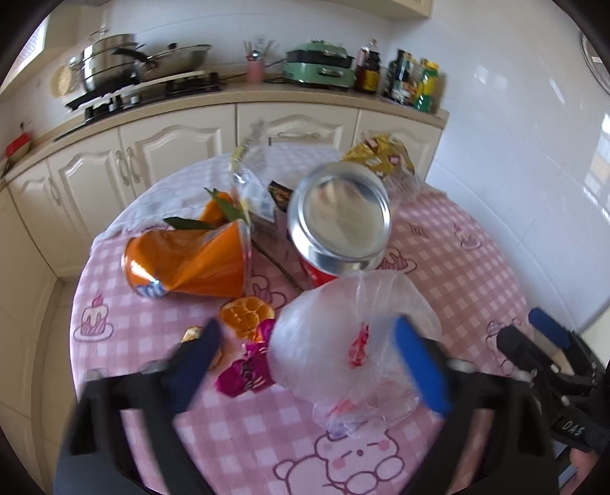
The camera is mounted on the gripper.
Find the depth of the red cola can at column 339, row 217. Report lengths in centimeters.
Around 11.6 centimeters.
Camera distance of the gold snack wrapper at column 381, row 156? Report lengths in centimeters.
Around 32.0 centimeters.
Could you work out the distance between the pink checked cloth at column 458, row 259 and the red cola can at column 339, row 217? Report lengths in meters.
Around 0.220 meters.
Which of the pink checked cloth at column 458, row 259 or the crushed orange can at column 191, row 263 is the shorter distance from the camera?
The crushed orange can.
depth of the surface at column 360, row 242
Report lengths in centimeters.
Around 11.6 centimeters.
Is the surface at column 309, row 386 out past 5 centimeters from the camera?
Yes.
